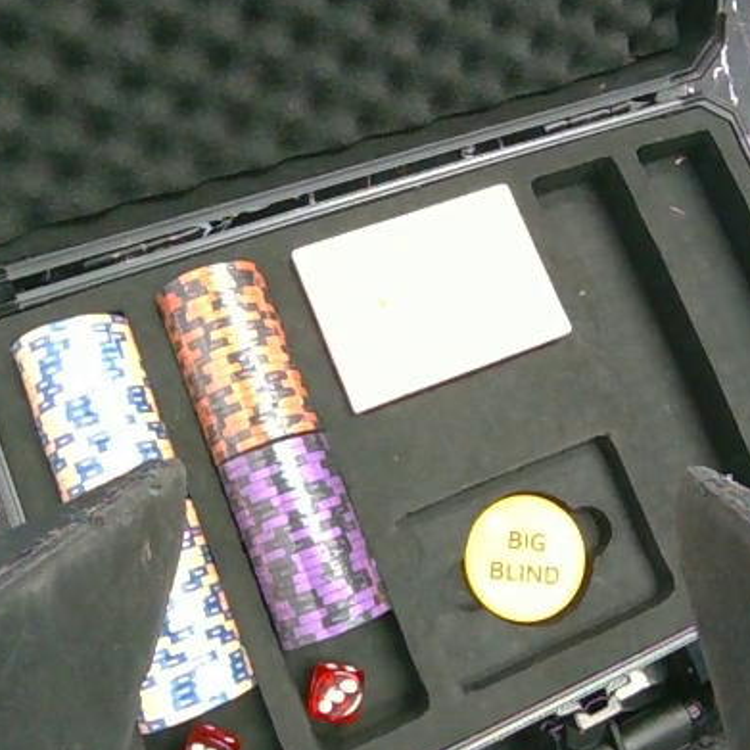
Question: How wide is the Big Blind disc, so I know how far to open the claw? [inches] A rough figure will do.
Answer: around 2 inches

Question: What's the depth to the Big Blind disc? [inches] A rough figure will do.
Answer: around 13 inches

